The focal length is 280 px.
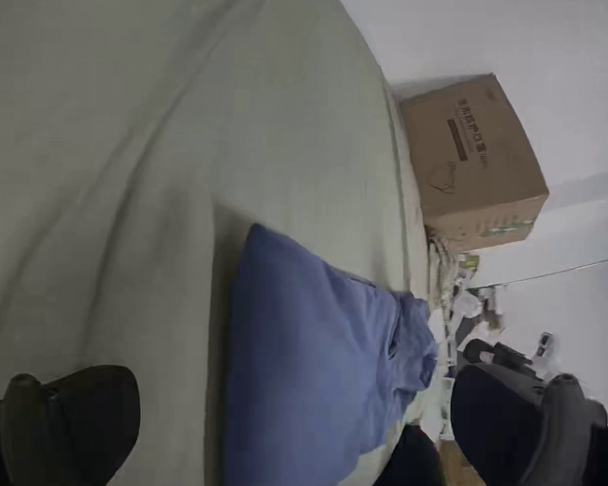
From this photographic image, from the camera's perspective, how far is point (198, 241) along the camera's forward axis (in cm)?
12.5

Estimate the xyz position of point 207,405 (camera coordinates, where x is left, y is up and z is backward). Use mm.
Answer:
(44, -76, -111)

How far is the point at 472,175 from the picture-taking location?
884 millimetres

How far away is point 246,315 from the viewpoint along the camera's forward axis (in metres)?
0.131

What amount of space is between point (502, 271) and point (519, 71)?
99.22 inches

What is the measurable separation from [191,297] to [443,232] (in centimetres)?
111.8

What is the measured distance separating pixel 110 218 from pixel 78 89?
0.057 m

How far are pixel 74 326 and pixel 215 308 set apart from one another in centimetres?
6.7

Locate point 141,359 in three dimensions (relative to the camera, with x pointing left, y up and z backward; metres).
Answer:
(0.062, -0.046, -0.090)

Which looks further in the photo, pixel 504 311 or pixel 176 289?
pixel 504 311

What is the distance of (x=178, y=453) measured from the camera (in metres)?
0.091

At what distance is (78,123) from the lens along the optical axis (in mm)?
77

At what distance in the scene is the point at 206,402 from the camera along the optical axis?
0.111 metres

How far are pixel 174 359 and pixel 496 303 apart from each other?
3.475 meters

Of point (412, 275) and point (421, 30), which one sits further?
point (421, 30)

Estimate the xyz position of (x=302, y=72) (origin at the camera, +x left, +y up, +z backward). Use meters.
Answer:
(0.001, 0.185, -0.267)

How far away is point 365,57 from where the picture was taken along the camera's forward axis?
0.683 m

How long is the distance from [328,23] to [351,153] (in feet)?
1.075

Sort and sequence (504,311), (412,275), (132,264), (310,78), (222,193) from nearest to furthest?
(132,264) → (222,193) → (310,78) → (412,275) → (504,311)

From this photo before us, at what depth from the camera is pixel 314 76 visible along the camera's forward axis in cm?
29.4

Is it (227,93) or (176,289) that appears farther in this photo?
(227,93)

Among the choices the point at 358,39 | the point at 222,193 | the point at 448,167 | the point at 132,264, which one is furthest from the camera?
the point at 448,167

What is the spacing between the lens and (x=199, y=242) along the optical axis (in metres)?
0.126
